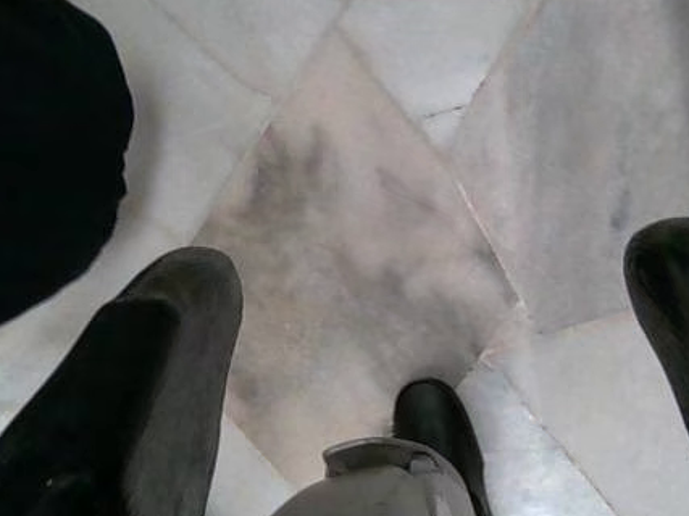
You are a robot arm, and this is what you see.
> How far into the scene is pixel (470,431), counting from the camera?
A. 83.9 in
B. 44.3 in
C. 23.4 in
C. 23.4 in
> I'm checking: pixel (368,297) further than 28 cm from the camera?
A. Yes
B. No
A. Yes
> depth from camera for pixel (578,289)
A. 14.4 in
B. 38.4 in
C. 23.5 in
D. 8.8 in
C. 23.5 in
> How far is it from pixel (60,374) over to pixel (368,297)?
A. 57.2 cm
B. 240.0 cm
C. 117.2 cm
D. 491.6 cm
A. 57.2 cm
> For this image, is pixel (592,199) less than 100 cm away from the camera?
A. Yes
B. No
A. Yes
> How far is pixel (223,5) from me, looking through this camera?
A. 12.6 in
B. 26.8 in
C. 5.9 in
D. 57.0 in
B. 26.8 in
